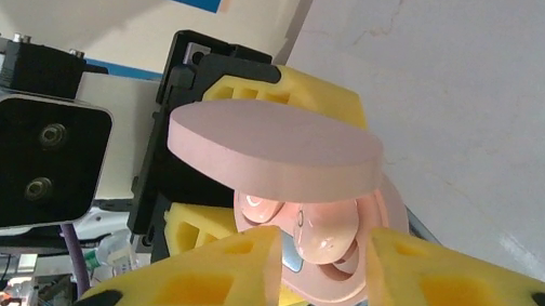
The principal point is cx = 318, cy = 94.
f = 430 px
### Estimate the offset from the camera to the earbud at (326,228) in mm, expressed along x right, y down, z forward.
[2, 31, 99]

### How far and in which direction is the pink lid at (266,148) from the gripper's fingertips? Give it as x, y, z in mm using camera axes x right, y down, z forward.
[-12, -23, -7]

